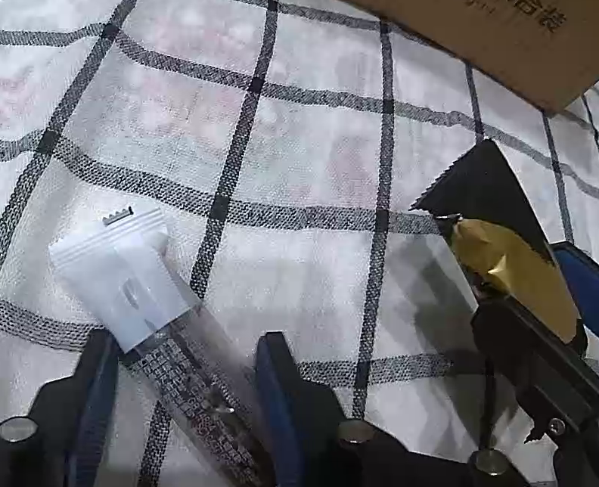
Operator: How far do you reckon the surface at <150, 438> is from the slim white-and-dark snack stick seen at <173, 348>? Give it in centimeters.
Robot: 2.9 cm.
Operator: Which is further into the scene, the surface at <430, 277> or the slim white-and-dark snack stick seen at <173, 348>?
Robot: The surface at <430, 277>.
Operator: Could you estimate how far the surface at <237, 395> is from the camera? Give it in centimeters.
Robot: 11.7 cm.
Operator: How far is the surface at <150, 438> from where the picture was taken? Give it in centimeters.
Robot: 11.5 cm.
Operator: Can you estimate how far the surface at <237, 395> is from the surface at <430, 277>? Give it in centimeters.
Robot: 8.8 cm.
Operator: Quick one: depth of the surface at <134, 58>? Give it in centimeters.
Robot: 15.4 cm.
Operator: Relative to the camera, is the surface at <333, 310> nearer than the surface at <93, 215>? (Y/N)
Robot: N.
